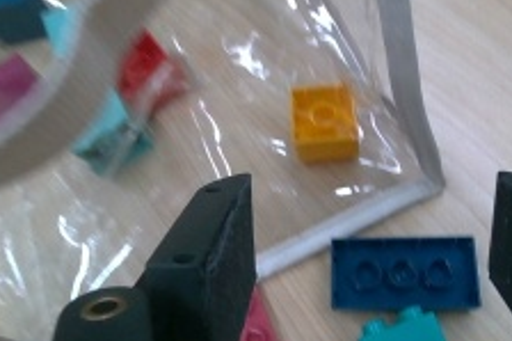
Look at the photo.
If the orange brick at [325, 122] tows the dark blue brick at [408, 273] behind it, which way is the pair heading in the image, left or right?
left

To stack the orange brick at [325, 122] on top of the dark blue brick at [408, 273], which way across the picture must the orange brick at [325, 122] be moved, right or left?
right

